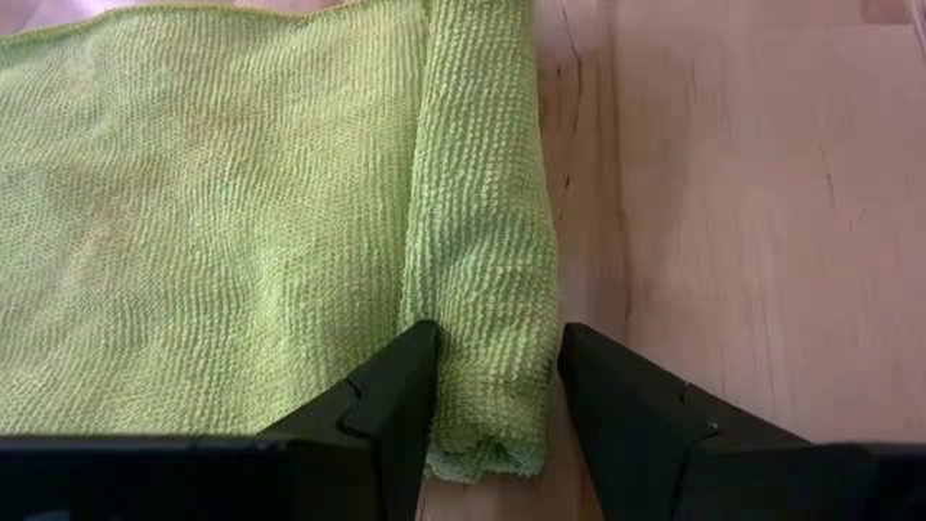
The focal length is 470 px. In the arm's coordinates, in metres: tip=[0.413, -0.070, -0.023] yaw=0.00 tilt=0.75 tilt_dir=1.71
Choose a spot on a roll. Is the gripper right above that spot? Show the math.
Roll: at (485, 313)
Where the gripper would land: (509, 346)
Gap right in the image ~ -0.004 m
Gap up in the image ~ 0.003 m
Image right, in the arm's axes = (cos(yaw), sin(yaw)) = (cos(0.00), sin(0.00)) = (1.000, 0.000)
Image up, in the arm's axes = (-sin(yaw), cos(yaw)) = (0.000, 1.000)
Move = gap right * image right + gap up * image up = -0.004 * (1.000, 0.000) + 0.003 * (0.000, 1.000) = (-0.004, 0.003) m
Target = tip + move = (0.413, -0.070) + (-0.004, 0.003) = (0.409, -0.067) m
Length of the move = sqrt((-0.004)**2 + 0.003**2) = 0.005 m
Lined up (within 0.02 m)? 0.005 < 0.02, so yes
